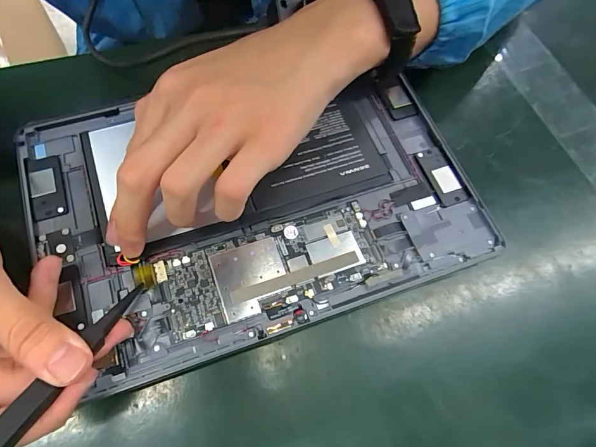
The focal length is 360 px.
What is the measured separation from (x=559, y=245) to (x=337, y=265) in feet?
0.536

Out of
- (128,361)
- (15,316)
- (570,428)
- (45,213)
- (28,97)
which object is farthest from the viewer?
(28,97)

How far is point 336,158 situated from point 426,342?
124mm

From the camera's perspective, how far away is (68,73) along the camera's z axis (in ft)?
0.877

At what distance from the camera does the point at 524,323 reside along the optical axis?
0.241 metres

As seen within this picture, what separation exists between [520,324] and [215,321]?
0.619 feet

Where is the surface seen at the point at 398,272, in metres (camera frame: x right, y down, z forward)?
(0.055, 0.028, 0.212)

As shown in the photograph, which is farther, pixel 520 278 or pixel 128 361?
pixel 520 278

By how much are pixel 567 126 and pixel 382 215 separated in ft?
0.663

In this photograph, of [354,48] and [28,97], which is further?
[28,97]

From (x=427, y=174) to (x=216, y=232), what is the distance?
137 mm

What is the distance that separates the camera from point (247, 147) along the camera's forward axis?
168mm

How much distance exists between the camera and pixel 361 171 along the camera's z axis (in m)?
0.234

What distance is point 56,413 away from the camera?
0.136 m

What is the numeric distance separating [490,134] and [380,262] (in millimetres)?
158

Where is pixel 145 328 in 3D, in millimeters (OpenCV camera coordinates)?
(-80, 55, 182)

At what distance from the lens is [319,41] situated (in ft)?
0.646

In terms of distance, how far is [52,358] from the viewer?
0.449 feet

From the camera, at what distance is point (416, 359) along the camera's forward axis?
0.730ft

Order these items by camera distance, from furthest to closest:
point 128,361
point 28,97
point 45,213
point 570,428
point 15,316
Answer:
point 28,97
point 570,428
point 45,213
point 128,361
point 15,316

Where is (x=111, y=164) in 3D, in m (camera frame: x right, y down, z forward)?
(-0.114, -0.036, 0.210)

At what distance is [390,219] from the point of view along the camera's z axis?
0.741ft
